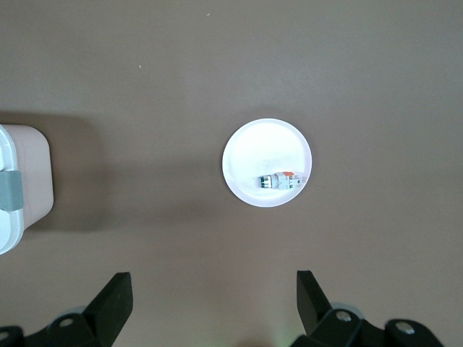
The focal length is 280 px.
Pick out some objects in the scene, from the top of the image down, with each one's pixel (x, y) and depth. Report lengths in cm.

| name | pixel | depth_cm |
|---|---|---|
| white round plate | [259, 147] | 58.5 |
| small white connector | [286, 180] | 56.4 |
| white plastic container | [27, 196] | 49.0 |

